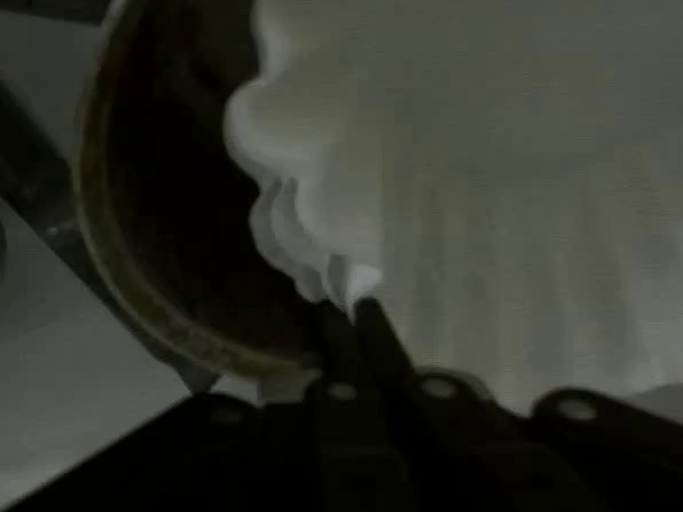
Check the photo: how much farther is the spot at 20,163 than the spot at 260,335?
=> 4.1cm
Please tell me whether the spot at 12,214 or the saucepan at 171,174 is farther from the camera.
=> The spot at 12,214
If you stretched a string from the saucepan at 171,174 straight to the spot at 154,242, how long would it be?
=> 2.2cm
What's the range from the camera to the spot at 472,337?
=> 19.4cm
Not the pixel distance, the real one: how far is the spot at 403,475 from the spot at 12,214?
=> 19.1cm
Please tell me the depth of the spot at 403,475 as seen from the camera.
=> 10.2cm
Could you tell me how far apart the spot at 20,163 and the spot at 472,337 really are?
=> 13.6cm
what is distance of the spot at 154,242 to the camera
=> 17.4cm
